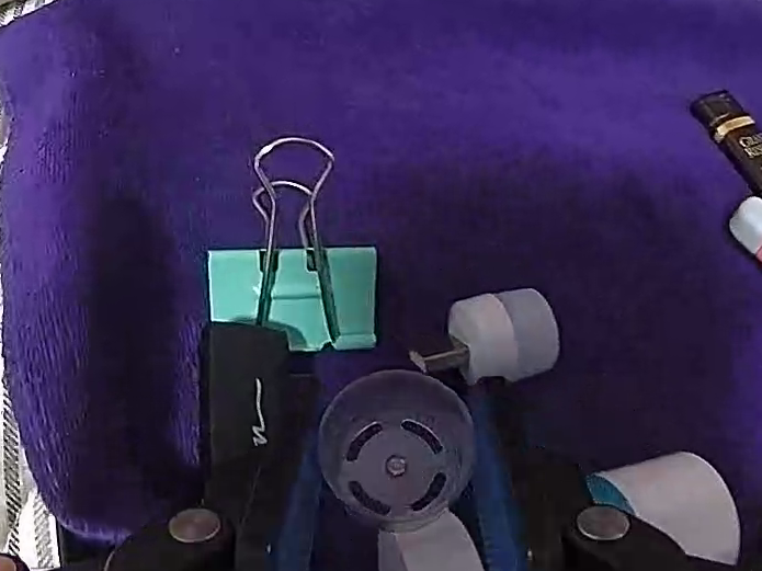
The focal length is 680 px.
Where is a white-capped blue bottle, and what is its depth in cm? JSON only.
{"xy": [681, 502], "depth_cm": 12.7}
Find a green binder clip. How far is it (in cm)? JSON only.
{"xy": [293, 287], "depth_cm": 16.1}
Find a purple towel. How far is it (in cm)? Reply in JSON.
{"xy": [461, 79], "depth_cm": 22.7}
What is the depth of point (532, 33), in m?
0.231
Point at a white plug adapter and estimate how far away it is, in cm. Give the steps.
Position in the image: (499, 337)
Opposite edges: (455, 343), (557, 330)
Size in the image = sqrt((557 - 455)**2 + (343 - 330)**2) = 103 px
True size ~ 2.6 cm
Depth = focal length * true size / size in the image = 680 * 2.6 / 103 = 17.2 cm
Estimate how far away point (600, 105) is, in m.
0.240
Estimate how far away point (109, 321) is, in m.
0.141
